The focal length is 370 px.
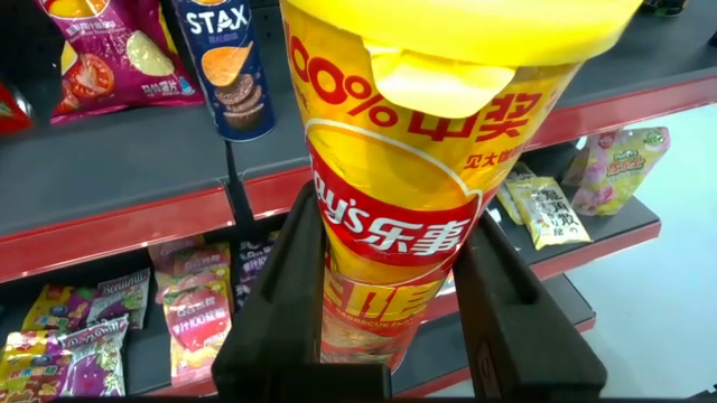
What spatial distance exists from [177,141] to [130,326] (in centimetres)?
46.6

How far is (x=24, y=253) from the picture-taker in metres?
0.322

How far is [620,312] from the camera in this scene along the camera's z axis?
4.059 ft

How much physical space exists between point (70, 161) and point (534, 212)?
2.725ft

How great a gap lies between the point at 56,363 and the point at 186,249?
0.937ft

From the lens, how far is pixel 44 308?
0.724m

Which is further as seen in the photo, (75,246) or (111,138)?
(111,138)

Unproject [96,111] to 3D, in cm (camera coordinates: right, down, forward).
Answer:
(-30.8, -11.8, 43.1)

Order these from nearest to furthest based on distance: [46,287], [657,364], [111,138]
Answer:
1. [111,138]
2. [46,287]
3. [657,364]

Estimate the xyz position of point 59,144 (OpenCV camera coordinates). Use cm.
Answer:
(-32.8, -7.3, 40.2)

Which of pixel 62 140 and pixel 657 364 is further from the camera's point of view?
pixel 657 364

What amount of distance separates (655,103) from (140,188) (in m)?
0.605

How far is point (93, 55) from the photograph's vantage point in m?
0.393

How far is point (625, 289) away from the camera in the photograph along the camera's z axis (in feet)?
4.241

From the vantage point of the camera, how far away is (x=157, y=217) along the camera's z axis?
0.338 m

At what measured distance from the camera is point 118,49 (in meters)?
0.395

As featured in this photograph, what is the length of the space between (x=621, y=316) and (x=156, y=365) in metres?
1.382

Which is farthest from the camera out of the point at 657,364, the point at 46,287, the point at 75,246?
the point at 657,364

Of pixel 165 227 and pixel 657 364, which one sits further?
pixel 657 364

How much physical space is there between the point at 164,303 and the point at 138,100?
40.9cm

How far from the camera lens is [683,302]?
1.285 meters

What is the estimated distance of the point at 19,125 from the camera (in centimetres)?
42.5

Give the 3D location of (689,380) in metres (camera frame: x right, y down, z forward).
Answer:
(1.025, 0.521, 1.123)
